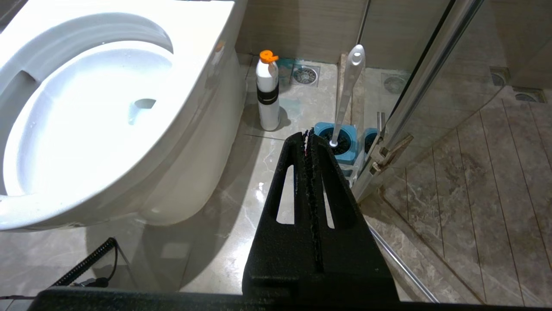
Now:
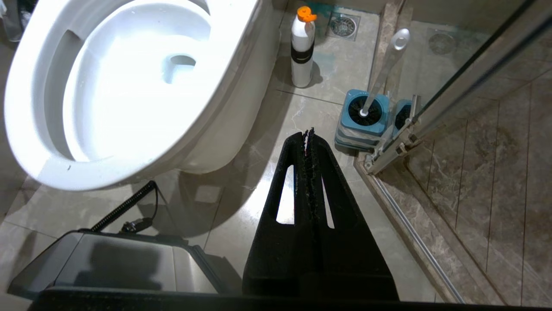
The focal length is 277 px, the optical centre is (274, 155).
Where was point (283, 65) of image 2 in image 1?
[251, 112]
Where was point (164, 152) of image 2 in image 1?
[119, 178]
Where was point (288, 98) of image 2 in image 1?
[258, 141]
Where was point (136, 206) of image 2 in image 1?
[90, 270]
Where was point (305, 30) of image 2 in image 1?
[268, 70]
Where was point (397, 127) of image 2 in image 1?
[367, 150]
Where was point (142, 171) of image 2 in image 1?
[92, 202]
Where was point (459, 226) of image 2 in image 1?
[447, 254]
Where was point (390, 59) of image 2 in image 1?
[350, 79]
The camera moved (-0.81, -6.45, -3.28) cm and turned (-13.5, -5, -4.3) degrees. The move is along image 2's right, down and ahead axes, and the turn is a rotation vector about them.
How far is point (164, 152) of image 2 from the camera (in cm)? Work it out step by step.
In image 1: (119, 178)
Lens distortion: small
Corrected for the turn = (119, 178) rotated by (13.5, 5, 4.3) degrees = (149, 102)
Parallax in y = 102 - 152 = -50 px
Pixels from centre = 102 - 155 = -53 px
Depth = (focal length × move down - pixels from centre × move ahead) / parallax = (277 × (-6.45) - (-53) × (-3.28)) / (-50) = (-1786.65 - 173.84) / (-50) = -1960.49 / (-50) = 39.2 cm
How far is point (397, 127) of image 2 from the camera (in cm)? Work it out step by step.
In image 1: (367, 150)
Lens distortion: small
Corrected for the turn = (367, 150) rotated by (13.5, 5, 4.3) degrees = (401, 90)
Parallax in y = 90 - 127 = -37 px
Pixels from centre = 90 - 155 = -65 px
Depth = (focal length × move down - pixels from centre × move ahead) / parallax = (277 × (-6.45) - (-65) × (-3.28)) / (-37) = (-1786.65 - 213.2) / (-37) = -1999.85 / (-37) = 54.0 cm
